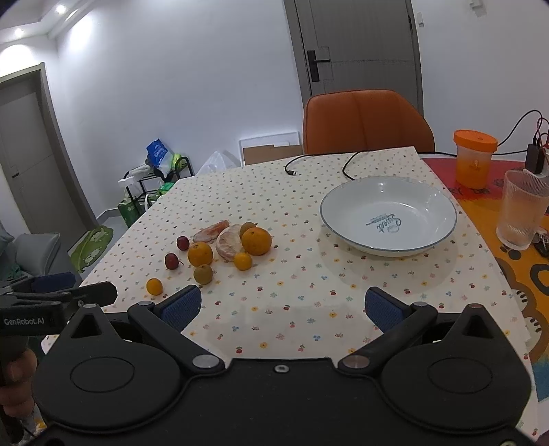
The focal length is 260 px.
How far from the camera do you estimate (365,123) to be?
0.78 meters

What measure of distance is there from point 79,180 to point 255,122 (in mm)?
2056

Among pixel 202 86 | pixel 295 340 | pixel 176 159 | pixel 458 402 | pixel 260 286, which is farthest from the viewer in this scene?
pixel 176 159

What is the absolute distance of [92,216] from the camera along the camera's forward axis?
7.550 feet

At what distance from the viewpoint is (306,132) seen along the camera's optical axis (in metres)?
0.72

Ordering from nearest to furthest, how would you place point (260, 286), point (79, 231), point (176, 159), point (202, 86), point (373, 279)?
1. point (373, 279)
2. point (260, 286)
3. point (202, 86)
4. point (176, 159)
5. point (79, 231)

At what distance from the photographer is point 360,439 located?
0.03 metres

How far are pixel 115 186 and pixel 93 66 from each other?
50.84 inches

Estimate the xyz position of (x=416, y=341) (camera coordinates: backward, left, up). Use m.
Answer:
(-0.068, -0.043, -0.037)

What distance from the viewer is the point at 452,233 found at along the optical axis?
327mm

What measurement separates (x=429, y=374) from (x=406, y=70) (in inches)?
76.85

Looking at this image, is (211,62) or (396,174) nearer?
(396,174)

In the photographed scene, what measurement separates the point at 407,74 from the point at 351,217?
1655 millimetres

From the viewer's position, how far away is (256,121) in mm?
1782

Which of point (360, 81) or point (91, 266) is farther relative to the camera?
point (91, 266)

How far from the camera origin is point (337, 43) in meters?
1.38

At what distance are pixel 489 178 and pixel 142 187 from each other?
254.2 centimetres

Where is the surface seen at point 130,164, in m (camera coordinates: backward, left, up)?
(-2.102, 1.444, 0.598)

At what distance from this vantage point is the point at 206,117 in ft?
5.91

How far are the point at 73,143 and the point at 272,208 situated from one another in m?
2.80

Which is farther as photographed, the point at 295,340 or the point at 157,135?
the point at 157,135

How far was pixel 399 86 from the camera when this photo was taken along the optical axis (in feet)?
4.83

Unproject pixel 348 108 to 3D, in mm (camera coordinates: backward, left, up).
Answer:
(-762, -221, 391)
